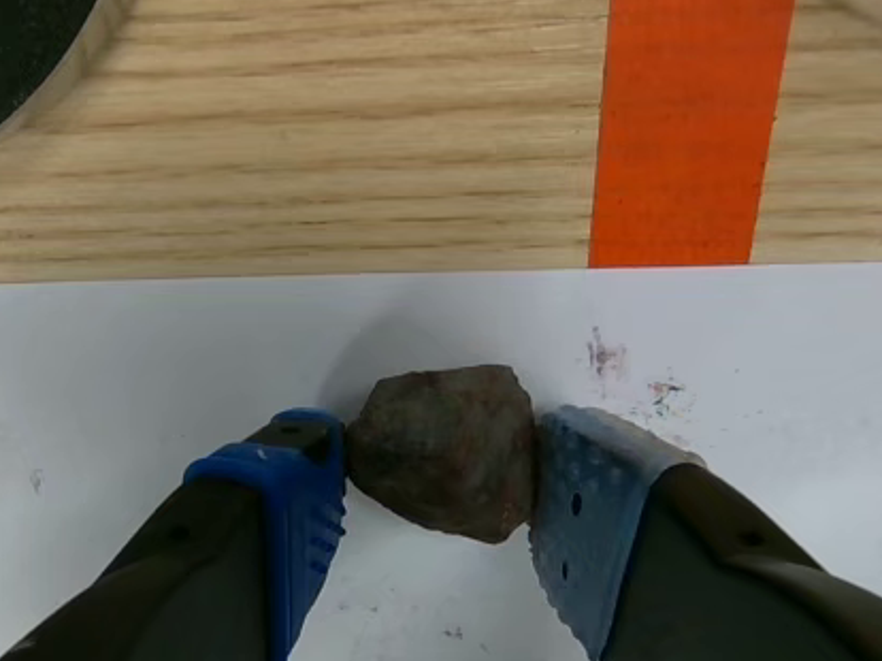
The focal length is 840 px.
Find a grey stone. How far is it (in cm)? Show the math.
Position in the image: (442, 440)
Endpoints: (348, 454), (535, 454)
Apparent size = 535 − 348 = 187 px
Actual size ≈ 2.9 cm
Depth = focal length × actual size / apparent size = 840 × 2.9 / 187 = 13.0 cm
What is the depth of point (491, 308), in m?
0.110
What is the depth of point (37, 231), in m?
0.108
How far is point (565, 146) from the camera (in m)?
0.101
